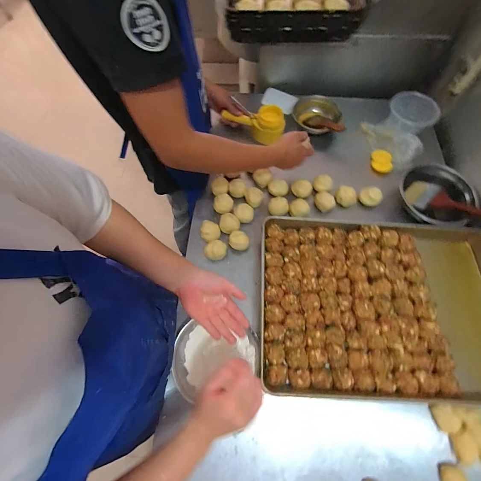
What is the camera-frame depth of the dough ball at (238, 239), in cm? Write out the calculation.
Opposite edges: (239, 230), (239, 251)
Actual span across the line of sight: about 5.7 cm
Span in pixels = 251 - 230 = 21 px
Focal length: about 240 px
Depth = focal length * actual span / span in pixels = 240 * 5.7 / 21 = 65.1 cm
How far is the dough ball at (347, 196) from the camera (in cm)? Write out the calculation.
Opposite edges: (345, 185), (345, 208)
Actual span across the line of sight: about 6.7 cm
Span in pixels = 208 - 185 = 23 px
Depth = focal length * actual span / span in pixels = 240 * 6.7 / 23 = 69.9 cm
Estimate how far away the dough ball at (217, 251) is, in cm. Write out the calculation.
Opposite edges: (203, 250), (227, 250)
Actual span across the line of sight: about 6.3 cm
Span in pixels = 227 - 203 = 24 px
Depth = focal length * actual span / span in pixels = 240 * 6.3 / 24 = 63.0 cm
